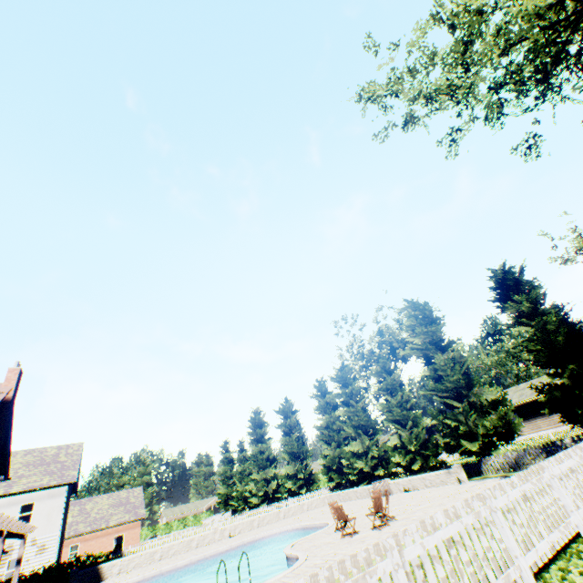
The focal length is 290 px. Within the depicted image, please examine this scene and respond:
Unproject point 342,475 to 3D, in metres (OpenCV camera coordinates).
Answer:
(5.14, 18.74, 29.61)

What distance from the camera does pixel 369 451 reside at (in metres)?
26.7

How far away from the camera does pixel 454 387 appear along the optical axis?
2208 cm

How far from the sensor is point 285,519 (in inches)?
975

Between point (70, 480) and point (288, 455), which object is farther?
point (288, 455)

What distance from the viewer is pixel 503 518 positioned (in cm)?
512

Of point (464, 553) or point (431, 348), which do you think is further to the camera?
point (431, 348)

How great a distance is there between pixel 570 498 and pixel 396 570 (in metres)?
5.74

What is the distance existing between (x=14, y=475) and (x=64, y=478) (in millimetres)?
4195

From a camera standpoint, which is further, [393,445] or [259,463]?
[259,463]

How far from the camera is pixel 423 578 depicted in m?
3.94

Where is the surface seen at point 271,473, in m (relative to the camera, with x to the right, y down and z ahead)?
(-2.84, 25.17, 40.38)

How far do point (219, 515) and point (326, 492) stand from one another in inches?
1665

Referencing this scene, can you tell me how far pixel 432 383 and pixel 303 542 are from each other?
15.2 m

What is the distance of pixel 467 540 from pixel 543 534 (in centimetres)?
224

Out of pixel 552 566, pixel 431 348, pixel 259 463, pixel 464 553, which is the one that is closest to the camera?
pixel 464 553

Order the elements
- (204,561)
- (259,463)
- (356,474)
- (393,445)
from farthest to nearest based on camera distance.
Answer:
(259,463) > (356,474) > (393,445) > (204,561)

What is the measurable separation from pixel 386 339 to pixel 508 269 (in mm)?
22111

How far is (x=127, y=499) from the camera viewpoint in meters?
45.0

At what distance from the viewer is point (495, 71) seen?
16.5 meters

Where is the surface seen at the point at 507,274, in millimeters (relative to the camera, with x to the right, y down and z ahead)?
(15076, -1174, 20312)

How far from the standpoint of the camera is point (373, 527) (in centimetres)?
1195

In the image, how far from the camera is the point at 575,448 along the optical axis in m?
7.92
